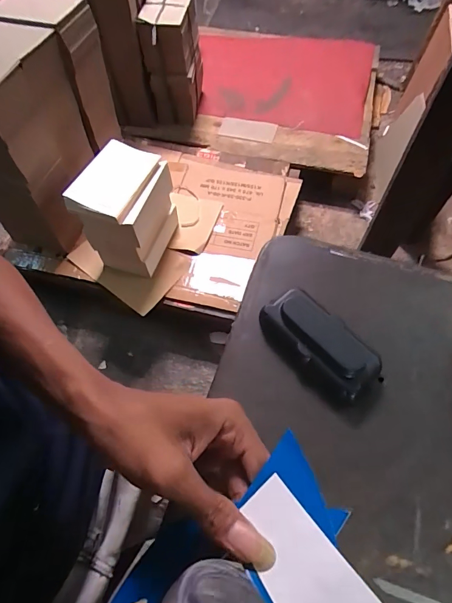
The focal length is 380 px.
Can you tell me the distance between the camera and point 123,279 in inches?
46.04

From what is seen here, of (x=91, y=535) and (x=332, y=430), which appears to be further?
(x=91, y=535)

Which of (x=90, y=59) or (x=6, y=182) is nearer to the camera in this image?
(x=6, y=182)

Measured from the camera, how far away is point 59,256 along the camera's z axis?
3.830ft

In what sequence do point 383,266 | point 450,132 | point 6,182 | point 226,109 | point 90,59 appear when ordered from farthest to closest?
point 226,109 → point 90,59 → point 6,182 → point 450,132 → point 383,266

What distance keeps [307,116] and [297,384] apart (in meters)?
1.628

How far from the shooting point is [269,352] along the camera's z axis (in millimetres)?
341

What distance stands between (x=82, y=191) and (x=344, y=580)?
0.943m

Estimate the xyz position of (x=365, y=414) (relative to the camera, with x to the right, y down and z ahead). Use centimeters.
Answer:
(11.2, 9.1, 31.2)

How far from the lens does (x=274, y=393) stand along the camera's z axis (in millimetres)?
325

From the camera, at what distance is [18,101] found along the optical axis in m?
0.892

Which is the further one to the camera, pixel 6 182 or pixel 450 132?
pixel 6 182

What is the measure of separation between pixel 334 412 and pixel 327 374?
0.099ft

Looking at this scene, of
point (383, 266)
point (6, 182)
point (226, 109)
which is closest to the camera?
point (383, 266)

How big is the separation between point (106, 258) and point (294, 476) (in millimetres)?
1021

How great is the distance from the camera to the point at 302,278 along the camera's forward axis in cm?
36.2

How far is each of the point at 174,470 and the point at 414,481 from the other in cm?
19.3

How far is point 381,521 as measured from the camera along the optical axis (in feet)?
0.923

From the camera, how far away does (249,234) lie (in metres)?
1.208

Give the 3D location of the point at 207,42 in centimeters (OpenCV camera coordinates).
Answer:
(-9.2, -128.8, 185.5)

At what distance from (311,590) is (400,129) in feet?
5.686

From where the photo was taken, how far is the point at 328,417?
31.1 cm

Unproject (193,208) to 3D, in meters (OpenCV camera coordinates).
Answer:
(-0.109, -0.313, 1.270)
